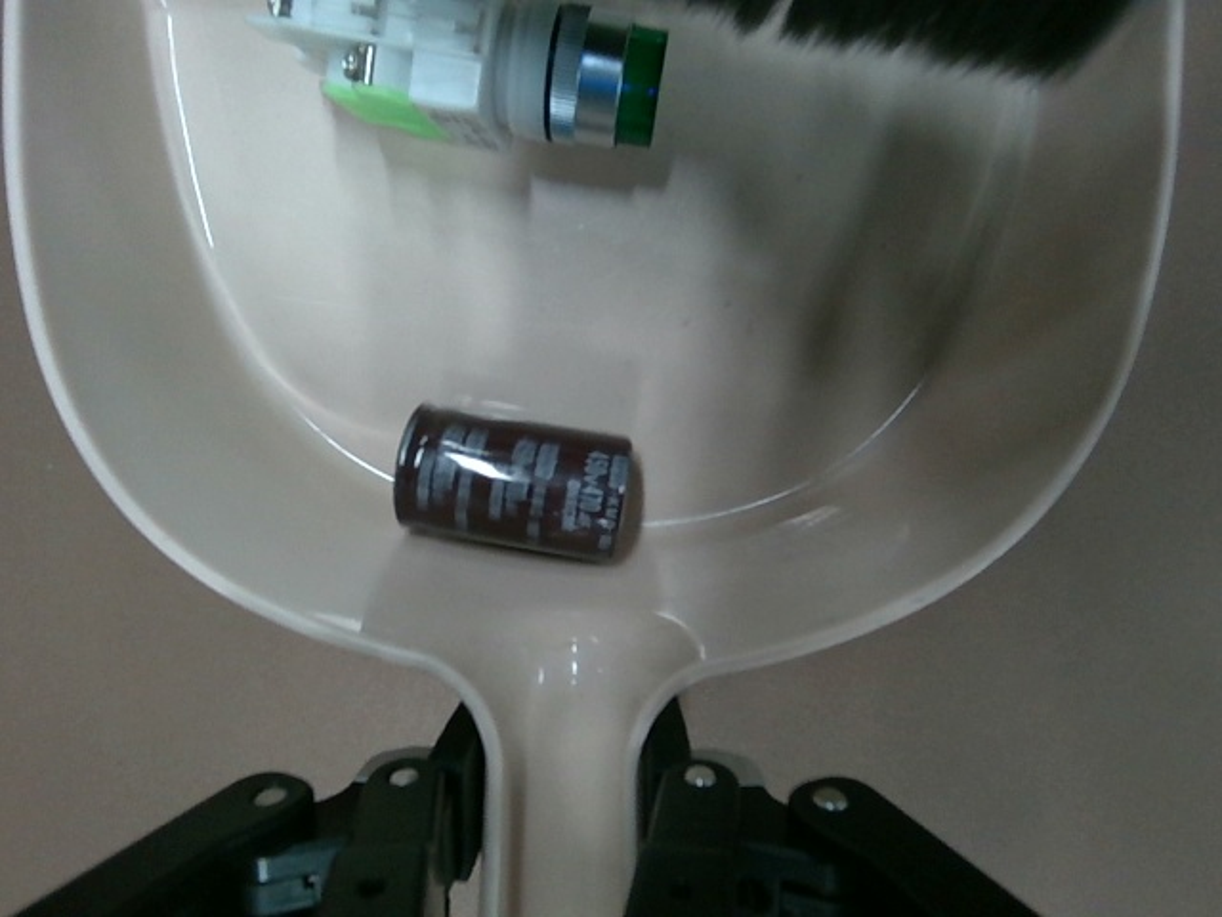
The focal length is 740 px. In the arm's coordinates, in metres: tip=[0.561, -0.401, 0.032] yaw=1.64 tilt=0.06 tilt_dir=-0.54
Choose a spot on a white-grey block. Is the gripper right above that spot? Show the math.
White-grey block: at (468, 69)
Going straight down, the gripper lands at: (570, 746)
Error right in the picture ~ -0.018 m
Error up in the picture ~ 0.147 m
Picture right, in the arm's axes = (cos(yaw), sin(yaw)) = (cos(1.64), sin(1.64)) = (-0.069, 0.998)
Picture up, in the arm's axes = (-sin(yaw), cos(yaw)) = (-0.998, -0.069)
Move = error right * picture right + error up * picture up = -0.018 * (-0.069, 0.998) + 0.147 * (-0.998, -0.069) = (-0.145, -0.028) m
Target = tip + move = (0.561, -0.401) + (-0.145, -0.028) = (0.416, -0.429) m
Distance to move = sqrt((-0.145)**2 + (-0.028)**2) = 0.148 m
Lined up (within 0.02 m)? 0.148 >= 0.02, so no
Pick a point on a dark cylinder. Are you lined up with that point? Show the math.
Dark cylinder: at (516, 482)
Going straight down, the gripper lands at: (570, 746)
Error right in the picture ~ -0.012 m
Error up in the picture ~ 0.057 m
Picture right, in the arm's axes = (cos(yaw), sin(yaw)) = (cos(1.64), sin(1.64)) = (-0.069, 0.998)
Picture up, in the arm's axes = (-sin(yaw), cos(yaw)) = (-0.998, -0.069)
Move = error right * picture right + error up * picture up = -0.012 * (-0.069, 0.998) + 0.057 * (-0.998, -0.069) = (-0.056, -0.016) m
Target = tip + move = (0.561, -0.401) + (-0.056, -0.016) = (0.505, -0.417) m
Distance to move = sqrt((-0.056)**2 + (-0.016)**2) = 0.058 m
Lined up (within 0.02 m)? 0.058 >= 0.02, so no
